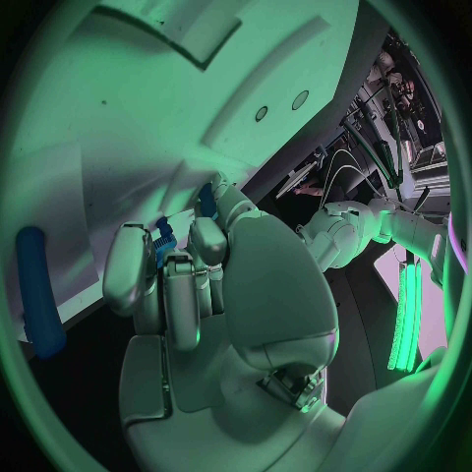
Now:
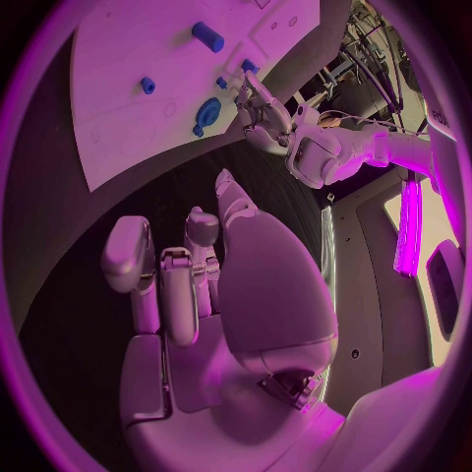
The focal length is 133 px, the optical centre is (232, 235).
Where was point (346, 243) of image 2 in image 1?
[336, 309]
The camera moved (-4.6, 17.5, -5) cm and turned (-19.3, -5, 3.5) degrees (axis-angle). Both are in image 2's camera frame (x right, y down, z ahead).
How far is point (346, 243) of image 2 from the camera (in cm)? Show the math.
Same point in image 1: (336, 309)
Lens distortion: too large to triangulate
Depth by eye ≈ 171.6 cm
